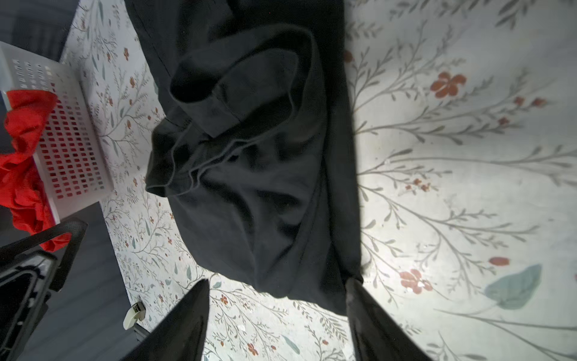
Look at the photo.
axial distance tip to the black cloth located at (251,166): 9.3 centimeters
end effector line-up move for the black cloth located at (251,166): 2.1 centimeters left, 1.8 centimeters up
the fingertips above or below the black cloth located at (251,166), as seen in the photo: below
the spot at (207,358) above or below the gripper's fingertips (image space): below
